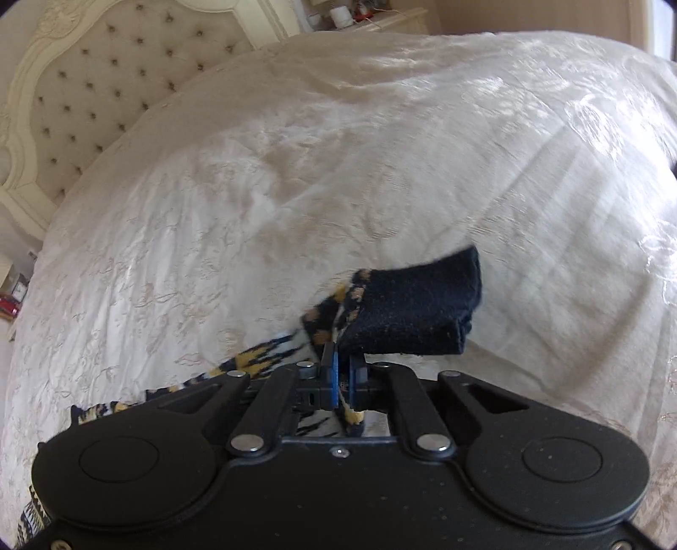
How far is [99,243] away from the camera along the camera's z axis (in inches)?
26.65

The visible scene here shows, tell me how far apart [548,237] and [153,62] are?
1655 millimetres

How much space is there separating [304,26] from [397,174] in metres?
1.62

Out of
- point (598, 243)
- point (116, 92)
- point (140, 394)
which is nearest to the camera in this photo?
point (598, 243)

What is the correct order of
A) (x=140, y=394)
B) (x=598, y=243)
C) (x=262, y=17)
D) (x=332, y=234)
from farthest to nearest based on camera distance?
(x=262, y=17) → (x=140, y=394) → (x=332, y=234) → (x=598, y=243)

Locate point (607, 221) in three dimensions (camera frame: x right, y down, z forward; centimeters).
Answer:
(17.9, -3.9, 15.4)

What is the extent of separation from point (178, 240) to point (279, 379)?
0.48 metres

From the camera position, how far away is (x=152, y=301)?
1.353 feet

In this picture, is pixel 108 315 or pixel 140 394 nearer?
pixel 140 394

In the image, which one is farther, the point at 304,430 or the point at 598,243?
the point at 304,430

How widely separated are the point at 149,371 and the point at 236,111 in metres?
0.75

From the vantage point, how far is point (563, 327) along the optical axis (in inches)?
5.53

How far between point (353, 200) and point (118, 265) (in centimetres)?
54.3

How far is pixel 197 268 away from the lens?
0.40m

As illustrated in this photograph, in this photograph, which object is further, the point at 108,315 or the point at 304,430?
the point at 108,315

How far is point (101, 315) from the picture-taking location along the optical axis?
0.47 meters

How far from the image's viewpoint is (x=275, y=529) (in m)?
0.04

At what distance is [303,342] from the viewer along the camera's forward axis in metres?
0.23

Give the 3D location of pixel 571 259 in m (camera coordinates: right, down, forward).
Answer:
(0.138, -0.011, 0.154)

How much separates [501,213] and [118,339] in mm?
527

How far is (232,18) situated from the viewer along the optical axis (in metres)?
1.06

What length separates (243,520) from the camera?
0.120ft

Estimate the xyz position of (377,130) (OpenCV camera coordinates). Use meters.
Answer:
(0.036, -0.156, 0.304)
